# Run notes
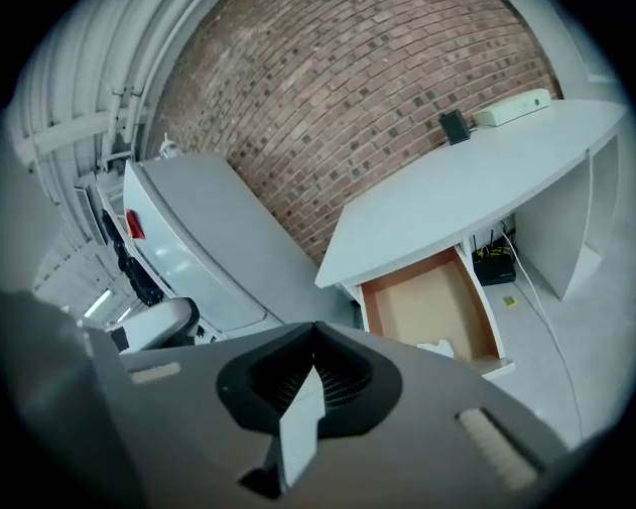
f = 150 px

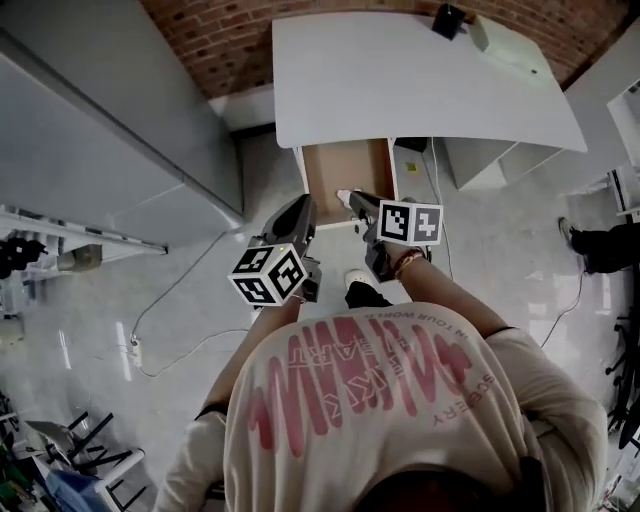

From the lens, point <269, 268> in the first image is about 72.5 centimeters away.
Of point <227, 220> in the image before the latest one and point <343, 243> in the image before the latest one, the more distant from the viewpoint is point <227, 220> in the image before the latest one.
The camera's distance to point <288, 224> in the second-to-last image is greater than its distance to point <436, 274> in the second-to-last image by 62.7 centimeters.
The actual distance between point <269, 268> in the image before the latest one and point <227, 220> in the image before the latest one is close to 30.7 centimeters.
